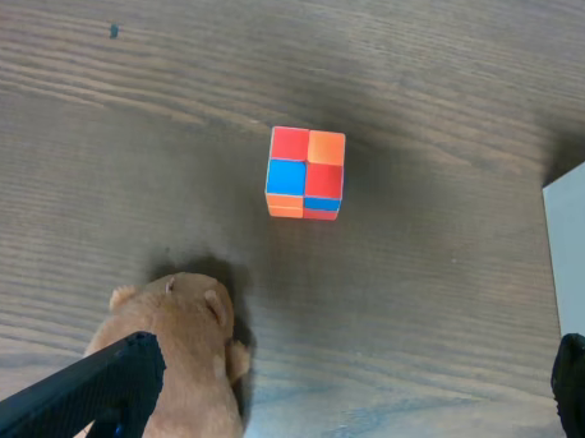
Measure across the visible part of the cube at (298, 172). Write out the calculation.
Real size ≈ 5.0 cm
Endpoints: (267, 170), (343, 176)
Apparent size = √((343 - 267)² + (176 - 170)²) = 76 px
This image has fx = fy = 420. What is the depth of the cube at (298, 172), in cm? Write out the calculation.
Depth = focal length × real size / apparent size = 420 × 5.0 / 76 = 27.6 cm
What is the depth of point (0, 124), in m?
0.307
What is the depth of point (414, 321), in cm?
30.3
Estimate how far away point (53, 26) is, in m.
0.339
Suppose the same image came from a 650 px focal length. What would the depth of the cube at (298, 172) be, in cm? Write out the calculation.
Depth = focal length × real size / apparent size = 650 × 5.0 / 76 = 42.8 cm
